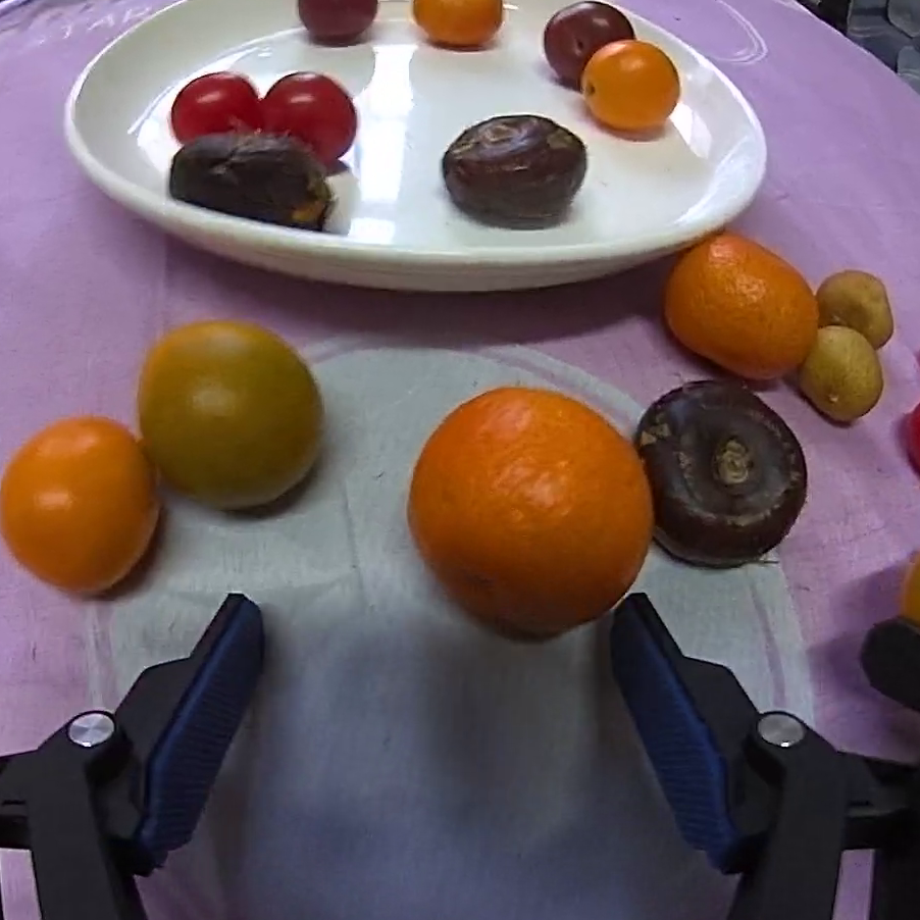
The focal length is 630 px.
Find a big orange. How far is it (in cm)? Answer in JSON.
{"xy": [528, 510], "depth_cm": 9.7}
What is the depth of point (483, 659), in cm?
12.0
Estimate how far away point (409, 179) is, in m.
0.188
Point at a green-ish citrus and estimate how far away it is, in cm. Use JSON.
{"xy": [230, 410], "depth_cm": 11.2}
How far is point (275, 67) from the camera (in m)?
0.231
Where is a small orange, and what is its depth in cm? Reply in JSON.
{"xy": [75, 504], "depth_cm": 10.4}
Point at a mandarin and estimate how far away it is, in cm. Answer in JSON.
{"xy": [740, 305], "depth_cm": 13.9}
